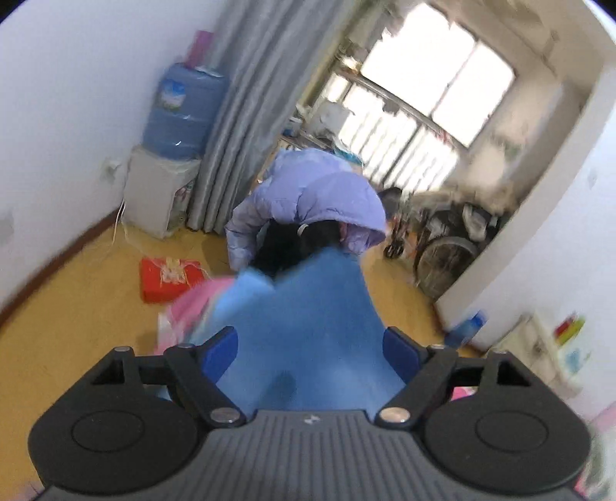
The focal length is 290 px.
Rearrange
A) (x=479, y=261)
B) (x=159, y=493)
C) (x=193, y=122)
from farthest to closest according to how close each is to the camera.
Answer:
(x=479, y=261) → (x=193, y=122) → (x=159, y=493)

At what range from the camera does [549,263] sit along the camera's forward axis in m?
1.305

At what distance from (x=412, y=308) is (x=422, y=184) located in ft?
5.482

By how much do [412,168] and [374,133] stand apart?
1.786 feet

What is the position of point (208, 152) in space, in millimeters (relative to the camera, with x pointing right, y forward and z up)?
(-500, 1306, 559)

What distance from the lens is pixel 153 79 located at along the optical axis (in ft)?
2.984

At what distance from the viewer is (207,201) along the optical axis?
1464mm

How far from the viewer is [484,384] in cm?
6.8

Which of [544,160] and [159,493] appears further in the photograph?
[544,160]

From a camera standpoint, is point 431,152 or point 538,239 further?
point 431,152

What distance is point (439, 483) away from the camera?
3.9 cm

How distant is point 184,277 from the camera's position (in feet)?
3.636

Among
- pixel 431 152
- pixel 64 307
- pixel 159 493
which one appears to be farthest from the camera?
pixel 431 152

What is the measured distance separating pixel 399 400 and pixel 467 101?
340.8cm

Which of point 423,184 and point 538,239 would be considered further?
point 423,184

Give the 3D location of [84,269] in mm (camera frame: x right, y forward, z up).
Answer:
(-919, 922, -17)

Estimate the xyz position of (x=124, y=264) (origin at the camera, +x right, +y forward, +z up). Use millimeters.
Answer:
(-793, 1065, 5)

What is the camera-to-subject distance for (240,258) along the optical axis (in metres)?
1.289

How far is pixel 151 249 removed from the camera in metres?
1.220

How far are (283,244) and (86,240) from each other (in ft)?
2.907

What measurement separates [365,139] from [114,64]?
100.13 inches

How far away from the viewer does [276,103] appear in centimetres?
127.1

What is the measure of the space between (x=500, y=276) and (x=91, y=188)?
2.124 metres
